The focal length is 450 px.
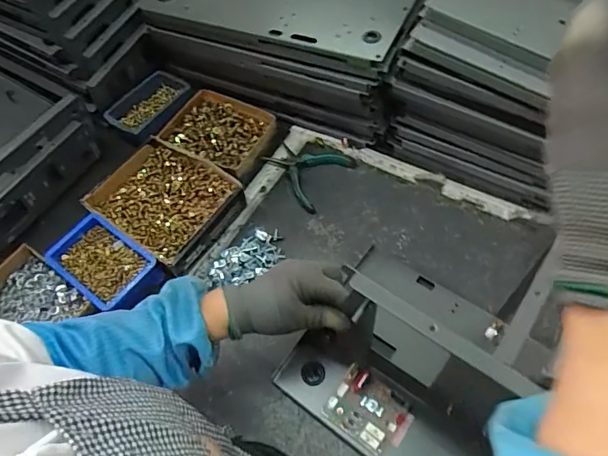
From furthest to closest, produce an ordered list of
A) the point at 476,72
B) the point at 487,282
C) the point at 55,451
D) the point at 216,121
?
the point at 216,121, the point at 487,282, the point at 476,72, the point at 55,451

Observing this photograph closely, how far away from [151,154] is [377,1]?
0.440 metres

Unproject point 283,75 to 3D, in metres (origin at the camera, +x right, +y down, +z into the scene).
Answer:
(-0.033, -0.242, 0.722)

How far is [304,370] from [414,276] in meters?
0.200

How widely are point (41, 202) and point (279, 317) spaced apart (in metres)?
0.535

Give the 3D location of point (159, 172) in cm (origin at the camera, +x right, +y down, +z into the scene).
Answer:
(-24.7, -9.5, 77.6)

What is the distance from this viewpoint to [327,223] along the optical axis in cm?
71.5

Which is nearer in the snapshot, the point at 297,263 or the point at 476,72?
the point at 297,263

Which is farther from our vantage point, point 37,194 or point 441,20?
point 37,194

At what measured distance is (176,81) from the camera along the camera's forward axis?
2.843ft

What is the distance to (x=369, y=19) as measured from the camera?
0.652 m

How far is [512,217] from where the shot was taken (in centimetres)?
68.9

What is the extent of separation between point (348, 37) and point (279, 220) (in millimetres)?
287

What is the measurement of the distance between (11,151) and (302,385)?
1.850 ft

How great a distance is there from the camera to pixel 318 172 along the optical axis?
0.768m

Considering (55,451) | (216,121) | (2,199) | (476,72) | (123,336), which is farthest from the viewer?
(216,121)

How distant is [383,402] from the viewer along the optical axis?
0.545 m

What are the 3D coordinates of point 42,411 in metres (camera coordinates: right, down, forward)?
(-0.147, 0.103, 0.255)

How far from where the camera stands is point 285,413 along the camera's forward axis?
57.4cm

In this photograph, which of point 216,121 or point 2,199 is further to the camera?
point 216,121

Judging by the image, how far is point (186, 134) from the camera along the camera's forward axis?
2.652 feet

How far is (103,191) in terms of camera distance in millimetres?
734

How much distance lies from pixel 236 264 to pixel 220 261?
0.025m
